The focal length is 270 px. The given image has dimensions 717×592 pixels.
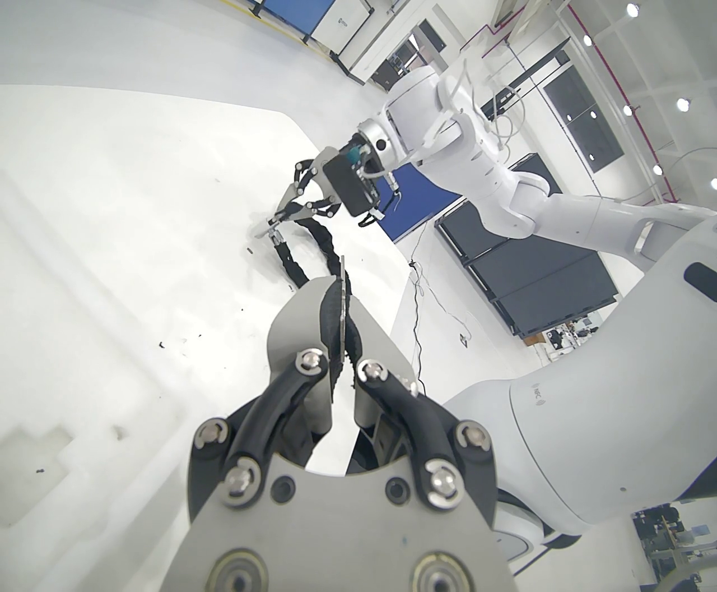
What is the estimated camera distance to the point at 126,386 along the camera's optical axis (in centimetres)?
18.8

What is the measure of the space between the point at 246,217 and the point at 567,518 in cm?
61.6

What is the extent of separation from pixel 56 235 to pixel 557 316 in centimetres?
522.5

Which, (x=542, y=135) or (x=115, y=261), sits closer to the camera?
(x=115, y=261)

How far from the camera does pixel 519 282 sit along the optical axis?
159.58 inches

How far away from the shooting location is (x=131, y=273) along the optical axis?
262 millimetres

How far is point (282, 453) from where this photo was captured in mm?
74

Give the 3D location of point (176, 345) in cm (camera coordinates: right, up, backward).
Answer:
(-16.5, -4.4, -26.1)

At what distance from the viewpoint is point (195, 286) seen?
1.006 feet

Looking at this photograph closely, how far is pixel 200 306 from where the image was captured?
299mm

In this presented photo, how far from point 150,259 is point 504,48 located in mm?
6786

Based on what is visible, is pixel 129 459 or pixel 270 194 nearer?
pixel 129 459

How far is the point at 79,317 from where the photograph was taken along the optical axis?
205 millimetres

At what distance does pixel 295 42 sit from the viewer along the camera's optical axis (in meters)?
3.846

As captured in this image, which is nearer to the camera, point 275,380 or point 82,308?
point 275,380

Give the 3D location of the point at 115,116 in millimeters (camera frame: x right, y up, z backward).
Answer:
(-307, 248, -336)

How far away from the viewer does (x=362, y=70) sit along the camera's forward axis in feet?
15.676

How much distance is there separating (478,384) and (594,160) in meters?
6.265

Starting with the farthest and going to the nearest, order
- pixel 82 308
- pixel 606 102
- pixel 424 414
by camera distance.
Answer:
pixel 606 102, pixel 82 308, pixel 424 414

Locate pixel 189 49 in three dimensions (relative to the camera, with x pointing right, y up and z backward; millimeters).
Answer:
(-1062, 1739, -1720)

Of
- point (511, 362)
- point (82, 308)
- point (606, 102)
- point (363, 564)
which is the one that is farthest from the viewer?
point (606, 102)

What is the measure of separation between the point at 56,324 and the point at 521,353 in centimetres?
508.1

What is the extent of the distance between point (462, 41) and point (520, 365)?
576.5 cm
